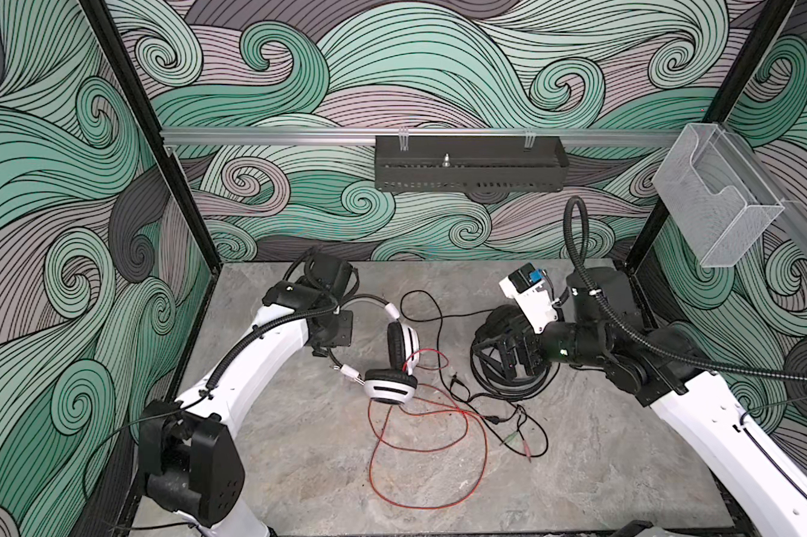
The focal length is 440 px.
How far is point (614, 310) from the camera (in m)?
0.495
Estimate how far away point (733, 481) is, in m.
0.434
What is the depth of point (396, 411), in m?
0.958
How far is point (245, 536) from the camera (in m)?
0.597
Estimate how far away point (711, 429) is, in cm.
43.5
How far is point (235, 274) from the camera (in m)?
1.227
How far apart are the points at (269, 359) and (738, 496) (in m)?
0.518
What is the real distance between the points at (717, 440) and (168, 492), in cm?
55.8
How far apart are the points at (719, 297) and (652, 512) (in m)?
0.480
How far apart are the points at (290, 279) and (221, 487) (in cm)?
80.4
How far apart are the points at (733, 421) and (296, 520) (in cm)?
70.9
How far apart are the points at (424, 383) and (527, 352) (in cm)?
44.0
